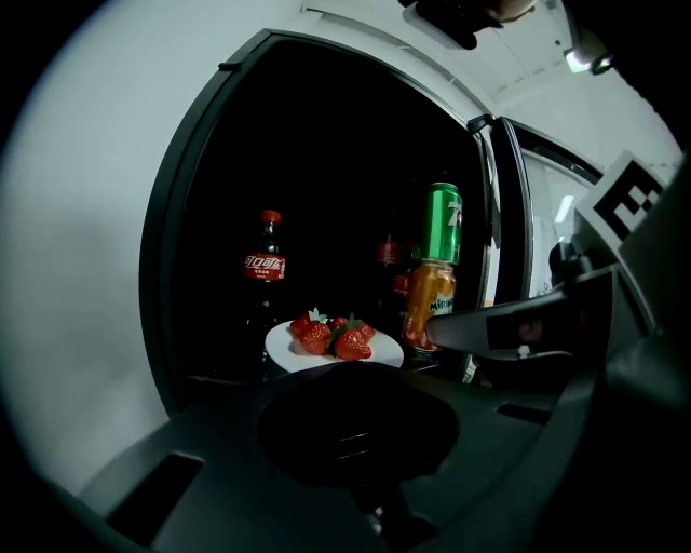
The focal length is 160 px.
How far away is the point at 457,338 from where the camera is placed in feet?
0.30

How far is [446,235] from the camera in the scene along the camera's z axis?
0.18m

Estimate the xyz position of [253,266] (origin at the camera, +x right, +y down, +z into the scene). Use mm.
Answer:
(-113, -14, 181)

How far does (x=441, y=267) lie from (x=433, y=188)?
105 mm

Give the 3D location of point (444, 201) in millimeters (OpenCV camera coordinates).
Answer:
(122, -96, 176)

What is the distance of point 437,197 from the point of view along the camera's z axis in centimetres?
18.0

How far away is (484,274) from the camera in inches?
7.52

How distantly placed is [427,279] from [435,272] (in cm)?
1.3

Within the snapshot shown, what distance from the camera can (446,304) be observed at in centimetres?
17.8

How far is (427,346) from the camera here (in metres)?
0.19

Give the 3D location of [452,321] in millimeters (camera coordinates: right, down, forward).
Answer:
(71, 29, 97)

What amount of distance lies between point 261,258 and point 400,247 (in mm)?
220

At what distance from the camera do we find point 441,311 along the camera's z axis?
0.18 m

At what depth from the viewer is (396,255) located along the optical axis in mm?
277

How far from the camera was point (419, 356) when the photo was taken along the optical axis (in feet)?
0.61
